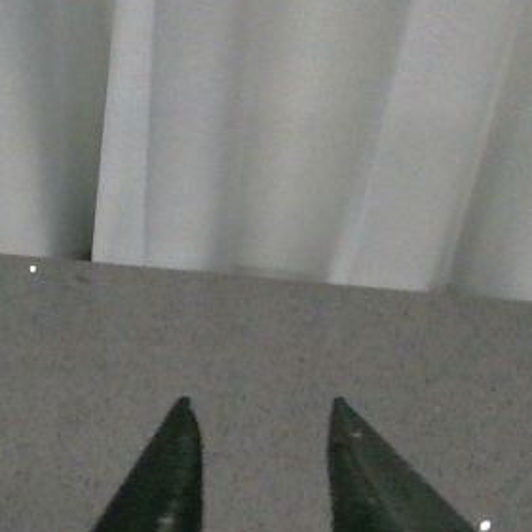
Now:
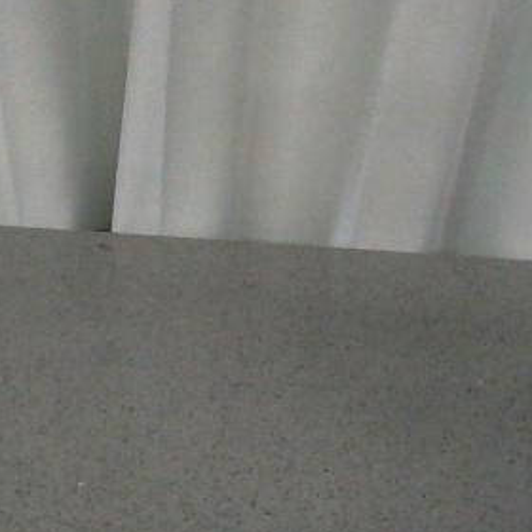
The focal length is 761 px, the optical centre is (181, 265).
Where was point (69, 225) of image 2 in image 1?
[47, 251]
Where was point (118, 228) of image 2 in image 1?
[99, 258]
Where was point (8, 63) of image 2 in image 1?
out of view
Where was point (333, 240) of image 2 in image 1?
[331, 275]
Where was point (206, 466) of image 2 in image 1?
out of view
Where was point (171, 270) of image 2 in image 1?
[153, 309]
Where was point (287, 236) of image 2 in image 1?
[281, 267]
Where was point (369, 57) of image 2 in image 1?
[375, 84]
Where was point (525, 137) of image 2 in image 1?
out of view
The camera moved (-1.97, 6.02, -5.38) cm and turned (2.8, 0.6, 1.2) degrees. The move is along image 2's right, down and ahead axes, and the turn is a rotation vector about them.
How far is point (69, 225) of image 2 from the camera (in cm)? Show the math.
Same point in image 1: (47, 251)
Lens distortion: small
With the camera's turn undone = (47, 251) rotated by (-2.8, -0.6, -1.2) degrees = (39, 291)
Disparity in y = 291 - 225 = 66 px
Pixels from centre = 291 - 265 = 26 px
Depth = (focal length · move down - pixels from centre · move ahead) / disparity = (761 · 6.02 - 26 · (-5.38)) / 66 = (4581.22 - (-139.88)) / 66 = 4721.1 / 66 = 71.5 cm
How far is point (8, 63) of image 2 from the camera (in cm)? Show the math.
Same point in image 1: out of view, so can't triangulate
Estimated depth ≈ 61.6 cm
